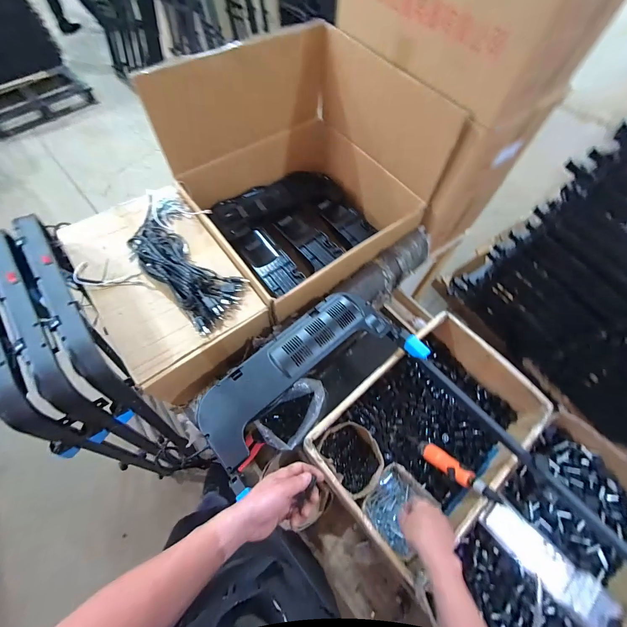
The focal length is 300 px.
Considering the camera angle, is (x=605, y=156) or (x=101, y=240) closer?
(x=101, y=240)

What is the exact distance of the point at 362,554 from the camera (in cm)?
74.6

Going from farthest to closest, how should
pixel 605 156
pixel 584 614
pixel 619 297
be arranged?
pixel 619 297, pixel 605 156, pixel 584 614

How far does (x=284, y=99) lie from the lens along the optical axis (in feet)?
3.138

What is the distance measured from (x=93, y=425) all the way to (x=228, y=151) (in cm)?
88.1

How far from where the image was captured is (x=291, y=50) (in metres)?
0.859

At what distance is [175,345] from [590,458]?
1060 millimetres

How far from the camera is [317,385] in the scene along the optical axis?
0.738 meters

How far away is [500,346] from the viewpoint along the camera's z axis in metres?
1.685

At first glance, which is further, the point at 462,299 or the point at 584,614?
the point at 462,299

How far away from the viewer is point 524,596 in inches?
25.03

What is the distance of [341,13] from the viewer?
2.625 ft

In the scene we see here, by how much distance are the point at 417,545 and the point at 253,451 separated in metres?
0.447

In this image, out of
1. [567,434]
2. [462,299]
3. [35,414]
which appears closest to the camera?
[35,414]

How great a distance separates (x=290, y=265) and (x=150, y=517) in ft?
4.126

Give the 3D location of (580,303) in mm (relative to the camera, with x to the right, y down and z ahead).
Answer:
(1112, -43, 1228)

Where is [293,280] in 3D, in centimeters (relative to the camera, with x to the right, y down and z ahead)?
(-6.4, -10.6, 95.0)

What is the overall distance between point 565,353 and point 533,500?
907 millimetres

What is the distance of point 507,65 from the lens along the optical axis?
58.2cm

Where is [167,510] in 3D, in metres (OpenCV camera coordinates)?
(-0.635, 0.854, 1.281)

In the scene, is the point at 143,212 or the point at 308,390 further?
the point at 143,212

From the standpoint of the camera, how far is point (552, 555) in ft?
2.373

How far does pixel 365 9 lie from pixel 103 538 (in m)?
2.050
